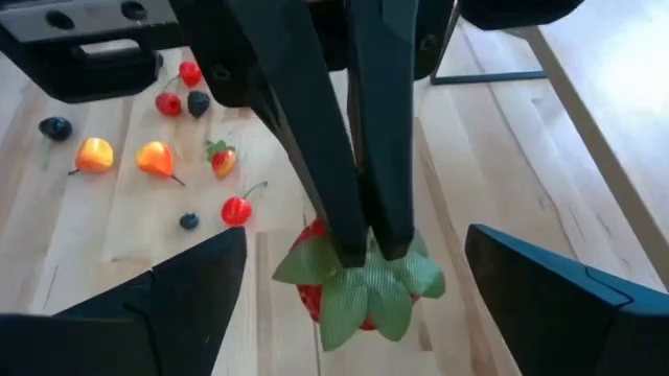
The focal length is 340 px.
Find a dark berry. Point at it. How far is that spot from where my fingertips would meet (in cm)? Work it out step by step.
Where the fingertips would meet: at (363, 245), depth ≈ 10.9 cm
Dark berry: at (199, 98), depth ≈ 35.2 cm
Forward = object depth − fingertip depth = 35.2 − 10.9 = 24.3 cm
Right of the fingertips ≈ -14.6 cm
Down from the fingertips ≈ -11.1 cm
Straight-line distance = √(forward² + right² + down²) = √(24.3² + (-14.6)² + (-11.1)²) = 30.4 cm
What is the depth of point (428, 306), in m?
0.27
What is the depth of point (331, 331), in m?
0.07
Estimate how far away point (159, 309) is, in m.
0.06
